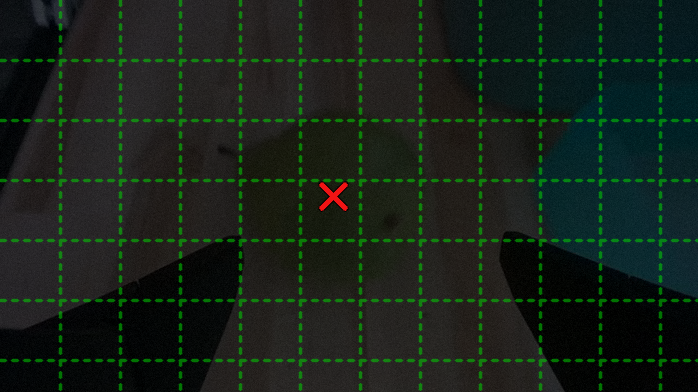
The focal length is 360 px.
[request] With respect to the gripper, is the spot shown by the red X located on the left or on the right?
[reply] left
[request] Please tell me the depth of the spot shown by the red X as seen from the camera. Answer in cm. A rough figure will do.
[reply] 14
